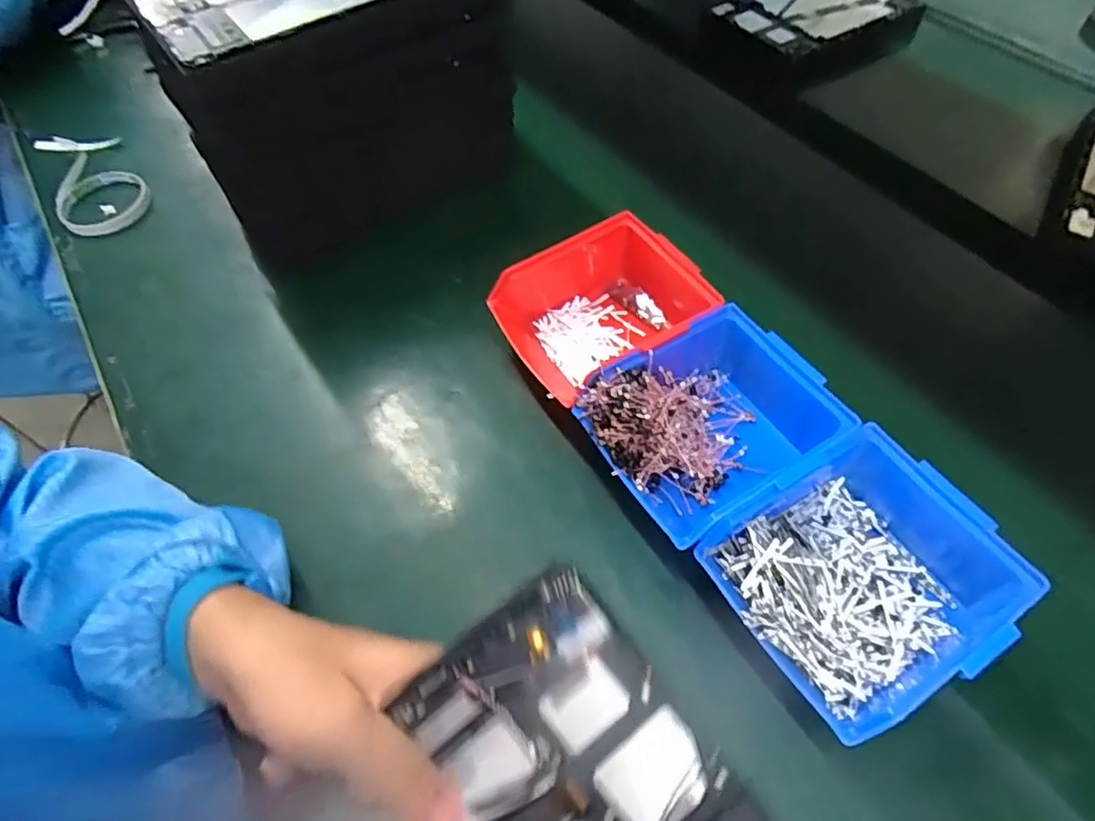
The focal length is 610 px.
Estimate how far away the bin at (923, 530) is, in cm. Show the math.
Opposite edges: (804, 462), (975, 676)
Physical size ≈ 15.9 cm
Size in the image = √((975 − 804)² + (676 − 462)²) = 274 px
Distance = focal length × physical size / size in the image = 610 × 15.9 / 274 = 35.4 cm
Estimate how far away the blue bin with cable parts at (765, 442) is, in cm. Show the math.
Opposite edges: (619, 479), (794, 349)
Physical size ≈ 14.7 cm
Size in the image = √((794 − 619)² + (479 − 349)²) = 218 px
Distance = focal length × physical size / size in the image = 610 × 14.7 / 218 = 41.1 cm
